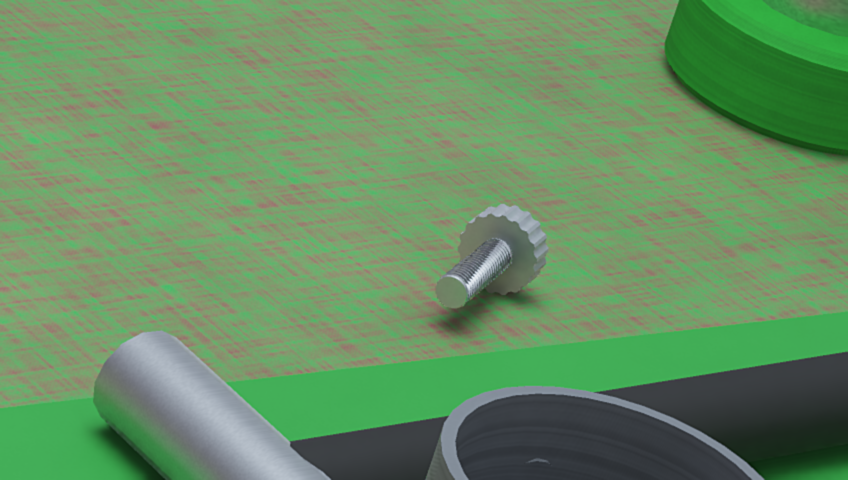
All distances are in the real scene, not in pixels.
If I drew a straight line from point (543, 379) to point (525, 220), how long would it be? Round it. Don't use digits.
Two inches
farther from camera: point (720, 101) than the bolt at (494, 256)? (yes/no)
Yes
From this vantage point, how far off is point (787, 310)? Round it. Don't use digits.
Forty-three inches
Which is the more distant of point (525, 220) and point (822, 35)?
Point (822, 35)
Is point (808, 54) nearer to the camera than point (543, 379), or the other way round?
Point (543, 379)
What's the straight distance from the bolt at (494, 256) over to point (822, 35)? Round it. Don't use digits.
Eight inches
